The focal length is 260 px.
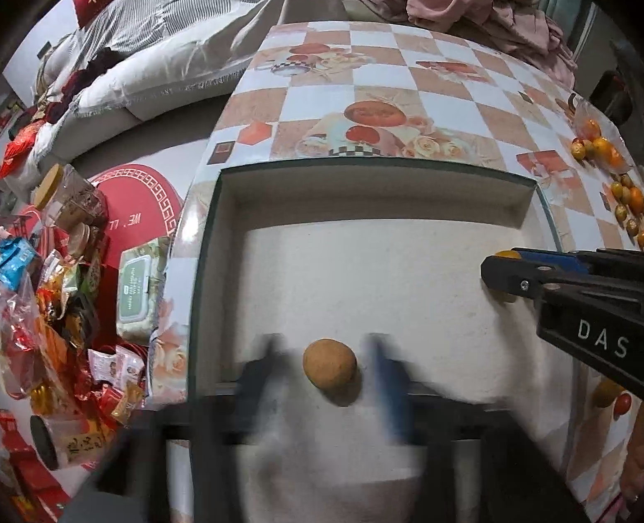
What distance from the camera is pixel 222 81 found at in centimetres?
73.8

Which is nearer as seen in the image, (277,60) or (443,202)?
(443,202)

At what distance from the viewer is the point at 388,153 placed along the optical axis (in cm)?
17.5

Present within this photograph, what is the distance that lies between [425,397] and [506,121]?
283 mm

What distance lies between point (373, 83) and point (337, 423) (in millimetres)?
289

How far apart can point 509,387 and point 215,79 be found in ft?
3.643

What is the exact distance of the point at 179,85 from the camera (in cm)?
72.5

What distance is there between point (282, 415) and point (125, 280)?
1.118ft

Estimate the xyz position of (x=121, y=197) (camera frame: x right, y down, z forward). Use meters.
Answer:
(-0.471, -0.158, 0.449)

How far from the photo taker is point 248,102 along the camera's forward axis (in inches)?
8.38

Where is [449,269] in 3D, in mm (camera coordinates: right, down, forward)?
(76, 4, 139)

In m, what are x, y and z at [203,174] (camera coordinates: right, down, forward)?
(-0.095, -0.071, 0.182)

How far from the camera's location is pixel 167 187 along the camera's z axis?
43.8 centimetres

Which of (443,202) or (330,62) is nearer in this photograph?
(443,202)

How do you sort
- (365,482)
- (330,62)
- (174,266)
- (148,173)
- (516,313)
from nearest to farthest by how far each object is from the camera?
(365,482) → (516,313) → (174,266) → (330,62) → (148,173)

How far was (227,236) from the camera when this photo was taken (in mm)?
140

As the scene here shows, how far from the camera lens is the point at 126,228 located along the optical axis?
0.415m

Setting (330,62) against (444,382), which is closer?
(444,382)

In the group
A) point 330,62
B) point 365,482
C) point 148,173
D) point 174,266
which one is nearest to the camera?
point 365,482

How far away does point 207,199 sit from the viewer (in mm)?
173

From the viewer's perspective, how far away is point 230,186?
142 mm

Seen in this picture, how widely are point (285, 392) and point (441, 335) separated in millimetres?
90

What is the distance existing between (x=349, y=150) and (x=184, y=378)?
194 millimetres
